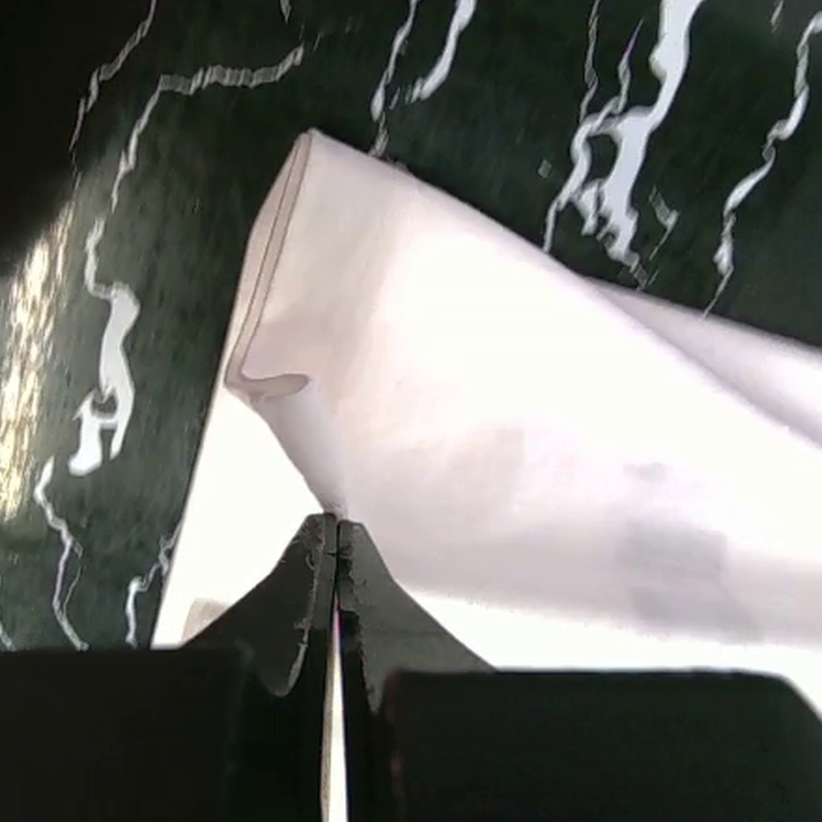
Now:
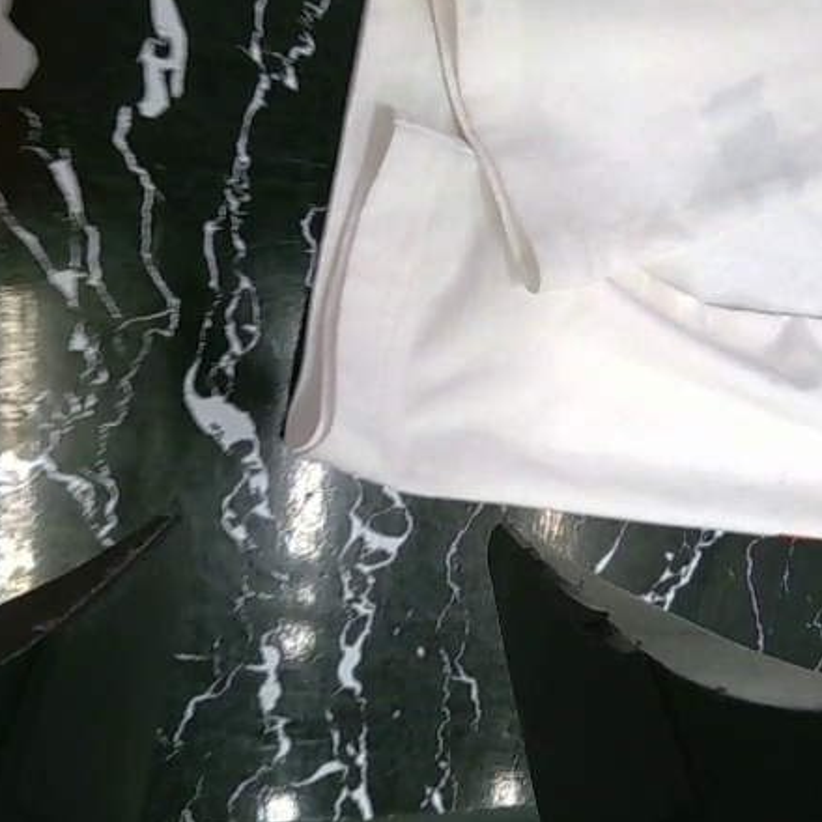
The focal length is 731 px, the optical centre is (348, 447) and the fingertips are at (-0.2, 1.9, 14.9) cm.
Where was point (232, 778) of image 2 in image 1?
out of view
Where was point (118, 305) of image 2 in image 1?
[17, 646]
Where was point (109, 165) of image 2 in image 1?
[19, 512]
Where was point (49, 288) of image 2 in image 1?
out of view
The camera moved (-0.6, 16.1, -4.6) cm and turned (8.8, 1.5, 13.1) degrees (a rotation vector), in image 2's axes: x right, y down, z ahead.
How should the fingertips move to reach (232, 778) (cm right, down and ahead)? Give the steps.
Same point in image 1: out of view, so can't triangulate
Depth ≈ 30.0 cm
Right of the camera = (x - centre x) × depth / focal length = (232 - 348) × 30.0 / 731 = -4.8 cm
Down from the camera = (y - centre y) × depth / focal length = (778 - 447) × 30.0 / 731 = 13.6 cm
Offset = (right, down, depth) - fingertips = (-4.8, 13.6, 30.0) - (-0.2, 1.9, 14.9) = (-4.6, 11.7, 15.1) cm
Between the fingers? no
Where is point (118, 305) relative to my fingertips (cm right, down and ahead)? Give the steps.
Same point in image 1: (17, 646)
Lens distortion: small
Corrected for the turn = (17, 646) rotated by (-8.8, -1.5, -13.1) degrees = (43, 855)
Parallax in y = 855 - 305 = 550 px
Pixels from centre = 855 - 447 = 408 px
Depth = (focal length × move down - pixels from centre × move ahead) / parallax = (731 × 16.1 - 408 × (-4.6)) / 550 = (11769.1 - (-1876.8)) / 550 = 13645.9 / 550 = 24.8 cm
Right of the camera = (x - centre x) × depth / focal length = (118 - 348) × 24.8 / 731 = -7.8 cm
Down from the camera = (y - centre y) × depth / focal length = (305 - 447) × 24.8 / 731 = -4.8 cm
Offset = (right, down, depth) - fingertips = (-7.8, -4.8, 24.8) - (-0.2, 1.9, 14.9) = (-7.6, -6.7, 9.9) cm
Between the fingers? no
